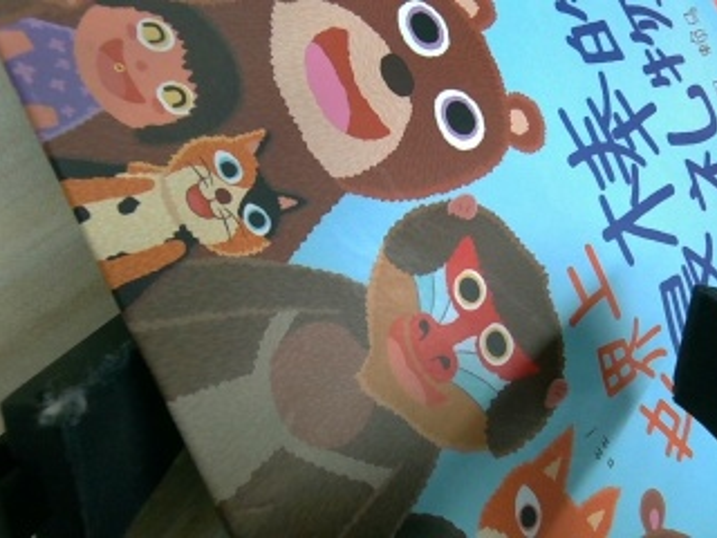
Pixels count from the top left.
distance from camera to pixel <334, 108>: 0.076m
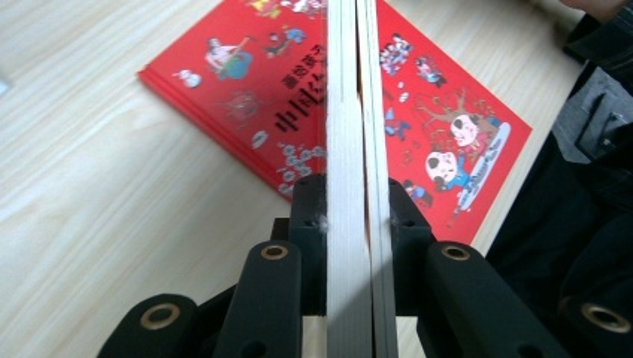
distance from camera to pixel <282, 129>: 0.217m
